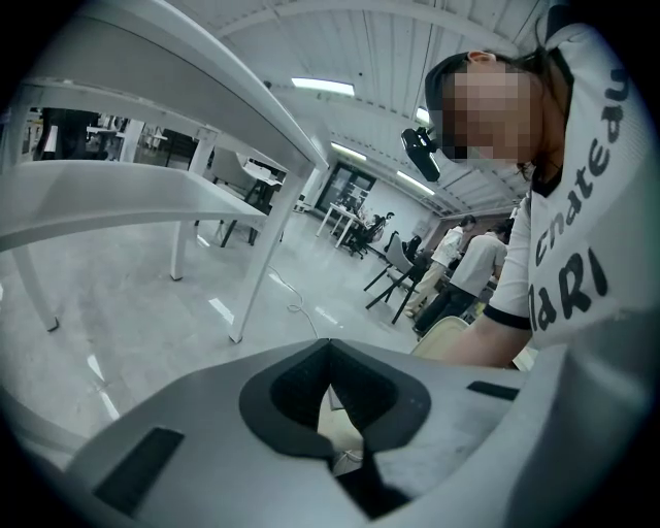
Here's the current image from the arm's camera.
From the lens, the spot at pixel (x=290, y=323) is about ninety-four centimetres away.
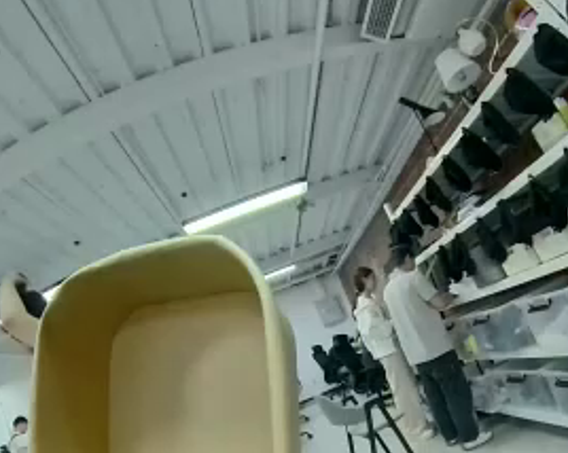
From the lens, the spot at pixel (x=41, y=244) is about two hundred eighty-two centimetres away.
